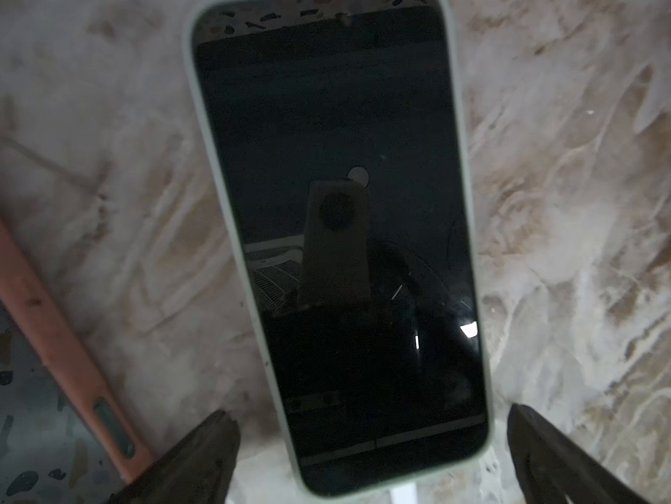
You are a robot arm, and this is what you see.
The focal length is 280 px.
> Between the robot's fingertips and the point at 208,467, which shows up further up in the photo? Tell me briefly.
In the photo, the robot's fingertips appear further up.
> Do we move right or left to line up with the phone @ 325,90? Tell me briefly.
Easy: left.
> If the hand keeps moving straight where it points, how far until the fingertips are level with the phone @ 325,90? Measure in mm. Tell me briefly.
28 mm from the fingertips.
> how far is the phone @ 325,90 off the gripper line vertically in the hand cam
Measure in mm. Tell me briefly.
Target offset 92 mm up.
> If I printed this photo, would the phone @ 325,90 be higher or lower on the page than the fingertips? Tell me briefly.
The phone @ 325,90 is higher in the photo.
